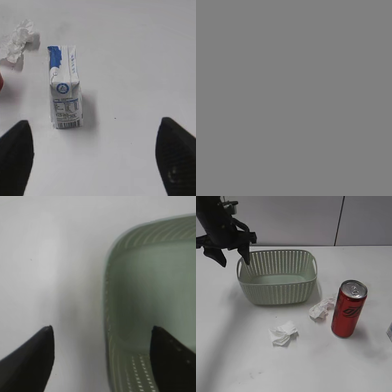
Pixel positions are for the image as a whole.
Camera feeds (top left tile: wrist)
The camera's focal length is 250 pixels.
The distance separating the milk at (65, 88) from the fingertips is 168mm.
